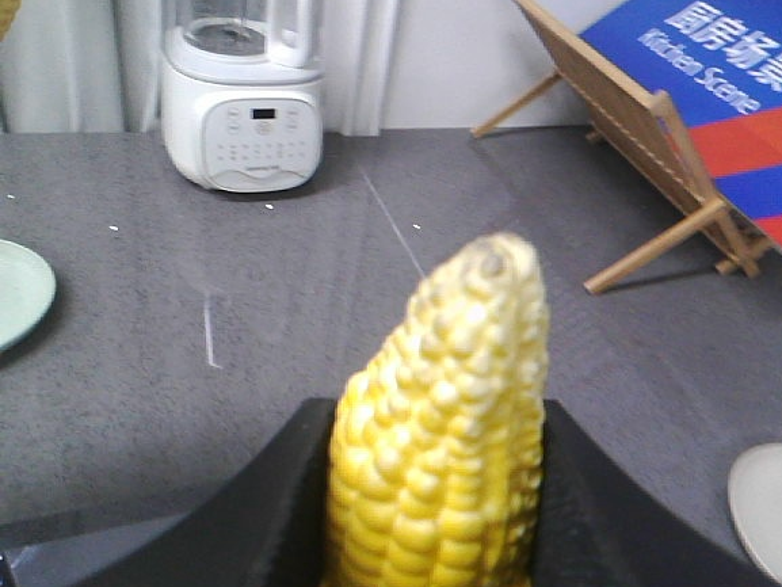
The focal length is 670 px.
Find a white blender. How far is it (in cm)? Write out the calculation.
Position in the image: (241, 75)
Edges: (161, 84), (320, 84)
Apparent size = 320 - 161 = 159 px
Actual size ≈ 19.6 cm
Distance from the camera = focal length × actual size / apparent size = 670 × 19.6 / 159 = 82.6 cm
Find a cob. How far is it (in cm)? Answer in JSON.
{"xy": [435, 452], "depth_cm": 9.1}
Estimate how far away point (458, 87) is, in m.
1.14
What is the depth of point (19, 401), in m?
0.59
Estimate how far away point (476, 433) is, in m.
0.09
